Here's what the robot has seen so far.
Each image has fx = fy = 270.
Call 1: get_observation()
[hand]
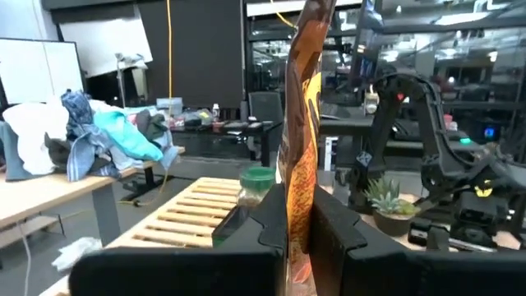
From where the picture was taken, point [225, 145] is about 3.8m away.
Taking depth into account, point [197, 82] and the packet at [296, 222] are 3.2m apart.
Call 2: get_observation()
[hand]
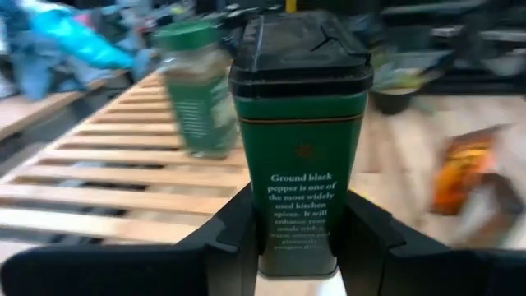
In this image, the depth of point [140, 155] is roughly 0.3m.
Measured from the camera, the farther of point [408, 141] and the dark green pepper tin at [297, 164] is point [408, 141].
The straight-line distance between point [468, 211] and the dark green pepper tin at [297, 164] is 0.4m.
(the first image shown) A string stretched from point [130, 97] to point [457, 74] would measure 4.3m.
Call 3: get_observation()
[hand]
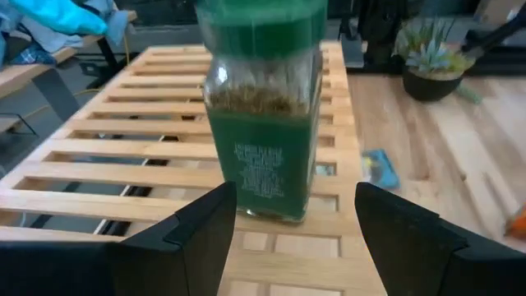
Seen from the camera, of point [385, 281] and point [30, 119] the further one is point [30, 119].
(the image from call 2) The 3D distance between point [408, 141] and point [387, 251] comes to 0.5m.
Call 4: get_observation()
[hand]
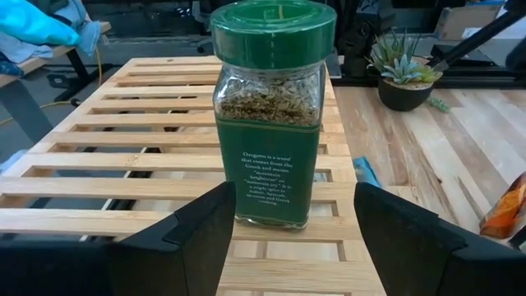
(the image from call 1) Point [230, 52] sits 3.0m from the camera.
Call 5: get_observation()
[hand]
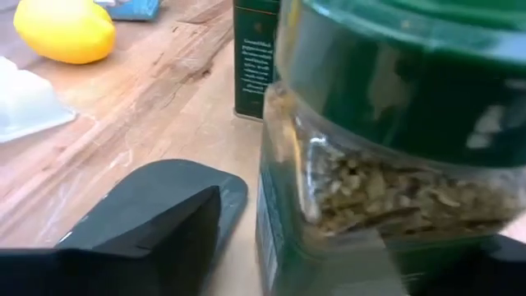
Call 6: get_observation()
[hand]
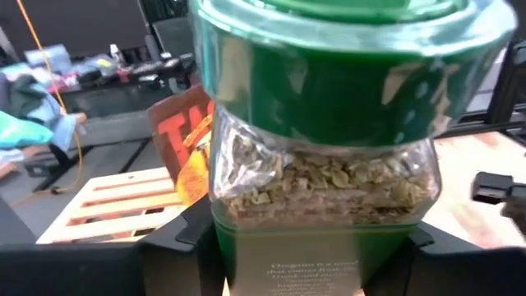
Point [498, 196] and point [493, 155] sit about 0.3m from each other.
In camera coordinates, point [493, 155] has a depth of 0.5m.
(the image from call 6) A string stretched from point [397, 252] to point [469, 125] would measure 0.7m.
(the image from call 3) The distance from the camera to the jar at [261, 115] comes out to 0.1m.
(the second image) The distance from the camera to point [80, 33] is 1.1m.
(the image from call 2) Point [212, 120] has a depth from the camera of 0.2m.
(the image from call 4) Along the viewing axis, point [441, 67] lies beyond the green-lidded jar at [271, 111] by 0.5m.
